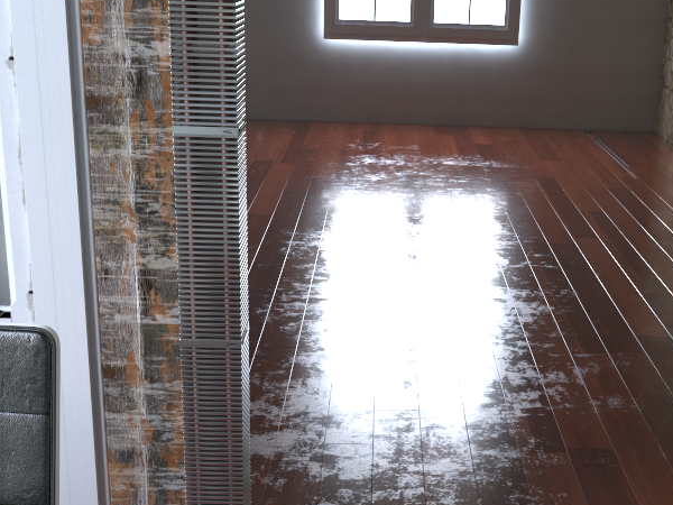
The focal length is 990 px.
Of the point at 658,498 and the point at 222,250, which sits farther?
the point at 658,498

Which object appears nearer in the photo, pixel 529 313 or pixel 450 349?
pixel 450 349

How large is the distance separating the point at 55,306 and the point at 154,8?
22.8 inches

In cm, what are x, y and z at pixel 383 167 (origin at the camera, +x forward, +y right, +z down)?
(664, 31, -57)

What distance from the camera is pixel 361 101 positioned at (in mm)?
8308

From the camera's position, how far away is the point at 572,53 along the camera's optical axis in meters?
8.10

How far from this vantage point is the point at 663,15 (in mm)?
7974

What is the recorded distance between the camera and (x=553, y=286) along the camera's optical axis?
14.2 ft

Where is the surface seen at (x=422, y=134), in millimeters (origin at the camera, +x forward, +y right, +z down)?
(7883, 685, -942)

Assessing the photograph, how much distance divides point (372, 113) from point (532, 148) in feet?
5.06

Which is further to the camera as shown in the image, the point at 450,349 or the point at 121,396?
the point at 450,349

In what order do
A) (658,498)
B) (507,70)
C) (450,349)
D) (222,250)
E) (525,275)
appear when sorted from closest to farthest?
(222,250), (658,498), (450,349), (525,275), (507,70)

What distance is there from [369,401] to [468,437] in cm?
38

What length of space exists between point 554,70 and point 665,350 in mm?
4923

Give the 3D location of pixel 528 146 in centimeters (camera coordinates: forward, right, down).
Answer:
(748, 147, -81)

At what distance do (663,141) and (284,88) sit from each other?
10.3 feet

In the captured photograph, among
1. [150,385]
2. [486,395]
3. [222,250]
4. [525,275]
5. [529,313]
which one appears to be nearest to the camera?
[222,250]

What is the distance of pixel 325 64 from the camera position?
8.24 meters

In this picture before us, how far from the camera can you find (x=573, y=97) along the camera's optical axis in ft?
26.9

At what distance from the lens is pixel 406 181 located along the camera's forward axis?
627cm

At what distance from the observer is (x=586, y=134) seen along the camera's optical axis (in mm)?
8060

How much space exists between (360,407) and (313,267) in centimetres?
146

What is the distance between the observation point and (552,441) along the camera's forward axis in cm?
295
